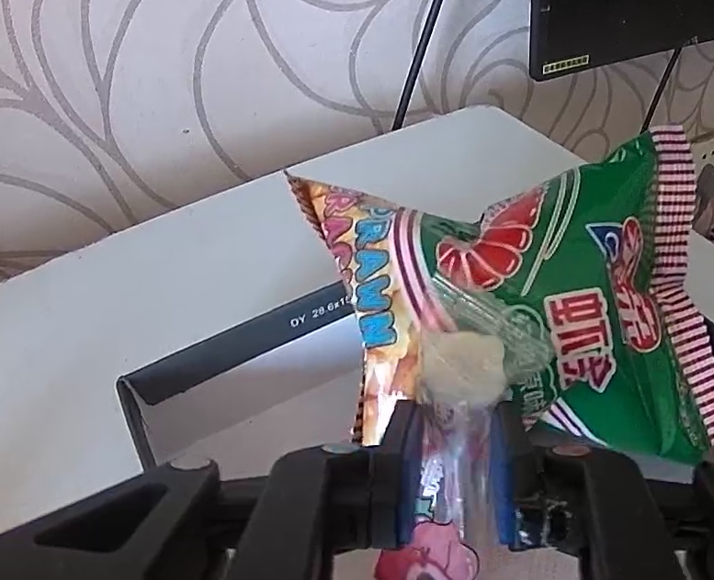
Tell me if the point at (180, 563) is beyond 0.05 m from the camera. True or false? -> true
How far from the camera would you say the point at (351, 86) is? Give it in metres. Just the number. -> 0.487
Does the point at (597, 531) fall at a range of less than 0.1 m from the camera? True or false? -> true
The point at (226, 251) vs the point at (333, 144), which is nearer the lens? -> point at (226, 251)
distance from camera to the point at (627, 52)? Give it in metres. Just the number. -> 0.471
